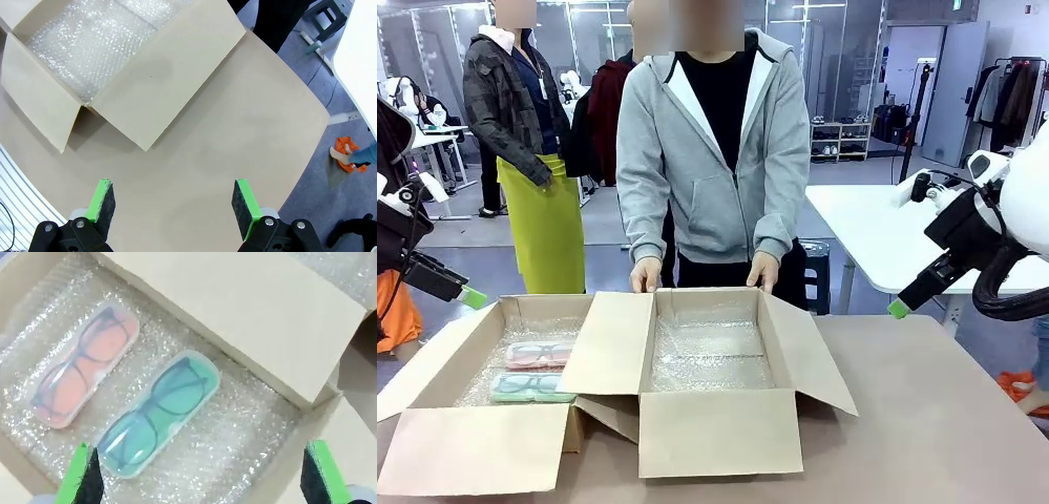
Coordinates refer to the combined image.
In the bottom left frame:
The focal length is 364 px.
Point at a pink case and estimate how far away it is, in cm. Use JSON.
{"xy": [84, 364], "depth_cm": 43.2}
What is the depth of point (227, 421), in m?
0.412
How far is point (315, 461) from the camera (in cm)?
12.1
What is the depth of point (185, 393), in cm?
38.8
